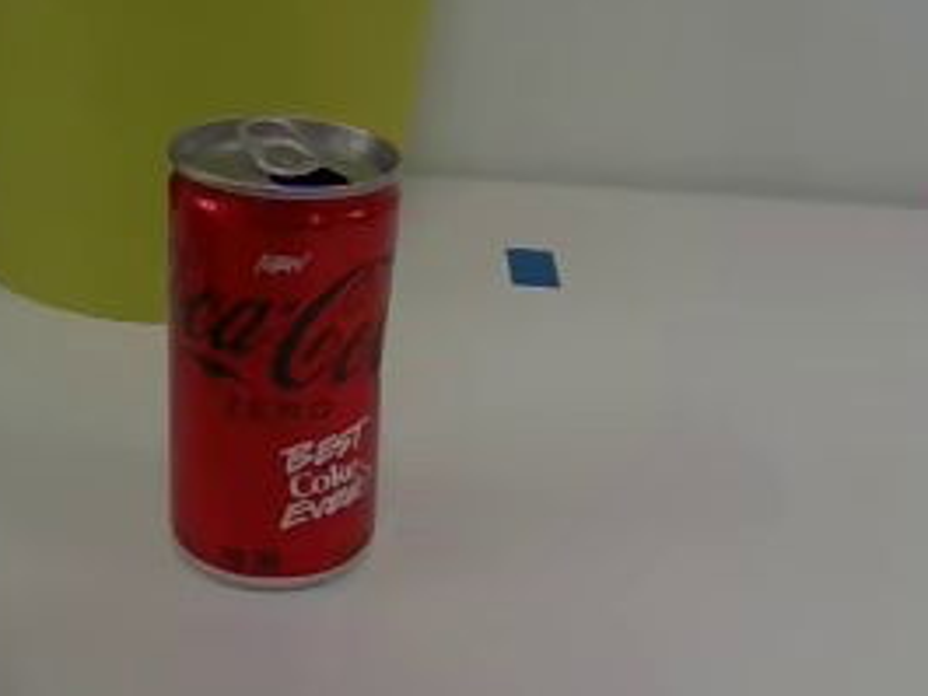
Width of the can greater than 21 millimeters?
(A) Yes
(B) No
A
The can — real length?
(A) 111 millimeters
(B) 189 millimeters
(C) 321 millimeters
A
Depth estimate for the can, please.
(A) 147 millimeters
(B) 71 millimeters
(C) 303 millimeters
C
